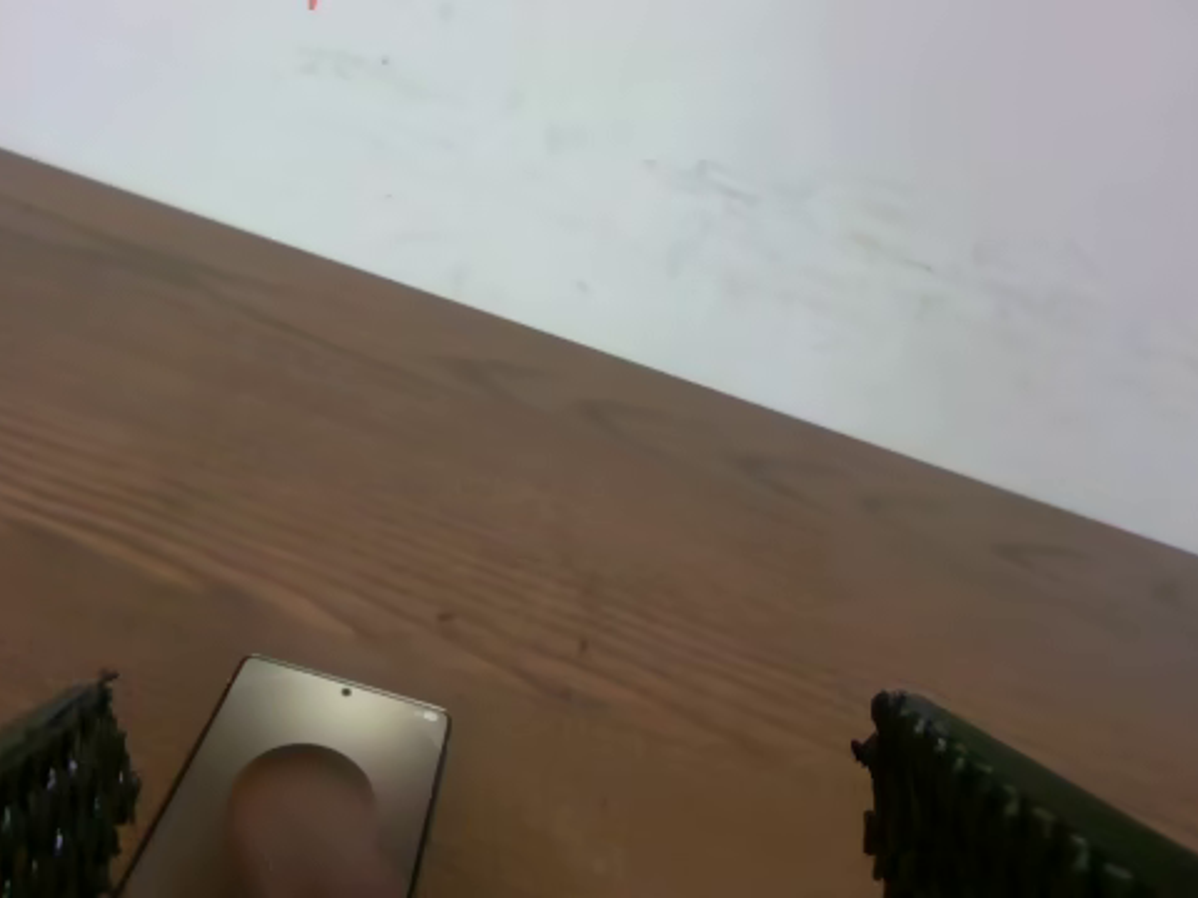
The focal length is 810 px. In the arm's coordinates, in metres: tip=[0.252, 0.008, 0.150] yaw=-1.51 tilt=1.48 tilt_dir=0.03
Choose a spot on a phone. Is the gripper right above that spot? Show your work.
Phone: at (298, 809)
Where the gripper would land: below the picture
Gap right in the picture: about -0.018 m
Gap up in the picture: about 0.087 m
Picture right, in the arm's axes = (cos(yaw), sin(yaw)) = (cos(-1.51), sin(-1.51)) = (0.061, -0.998)
Picture up, in the arm's axes = (-sin(yaw), cos(yaw)) = (0.998, 0.061)
Move = gap right * picture right + gap up * picture up = -0.018 * (0.061, -0.998) + 0.087 * (0.998, 0.061) = (0.086, 0.023) m
Target = tip + move = (0.252, 0.008) + (0.086, 0.023) = (0.338, 0.031) m
Length of the move = sqrt(0.086^2 + 0.023^2) = 0.089 m
Lined up (within 0.02 m)? 0.089 >= 0.02, so no
